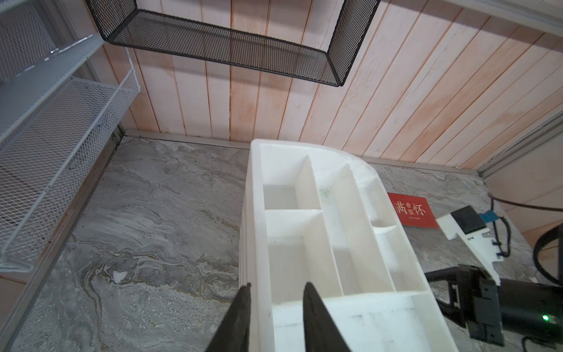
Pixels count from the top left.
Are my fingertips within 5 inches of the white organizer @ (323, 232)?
Yep.
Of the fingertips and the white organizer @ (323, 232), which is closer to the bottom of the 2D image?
The fingertips.
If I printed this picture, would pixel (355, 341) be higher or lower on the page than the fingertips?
Lower.
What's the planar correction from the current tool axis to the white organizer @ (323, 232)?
Right: 1.6 inches, then down: 1.0 inches.
